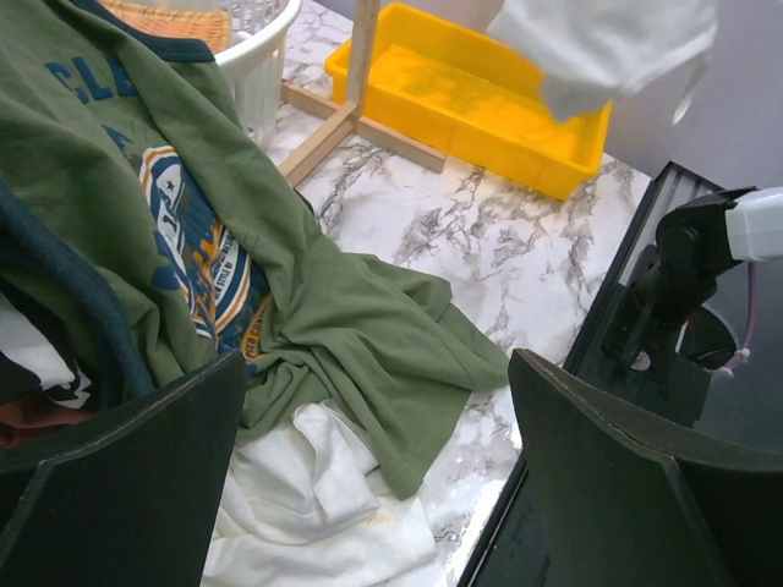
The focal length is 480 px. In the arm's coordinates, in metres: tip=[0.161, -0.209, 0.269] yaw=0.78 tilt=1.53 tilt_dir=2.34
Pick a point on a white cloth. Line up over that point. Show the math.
White cloth: pixel (308, 516)
Going straight down, the gripper lands at: (324, 520)
Offset right in the picture: about -0.011 m
Offset up in the picture: about 0.002 m
Picture right, in the arm's axes = (cos(yaw), sin(yaw)) = (cos(0.78), sin(0.78)) = (0.711, 0.703)
Picture up, in the arm's axes = (-sin(yaw), cos(yaw)) = (-0.703, 0.711)
Move = offset right * picture right + offset up * picture up = -0.011 * (0.711, 0.703) + 0.002 * (-0.703, 0.711) = (-0.009, -0.006) m
Target = tip + move = (0.161, -0.209) + (-0.009, -0.006) = (0.152, -0.215) m
Distance to move = sqrt((-0.009)^2 + (-0.006)^2) = 0.011 m
Lined up already (within 0.02 m)? 0.011 < 0.02, so yes
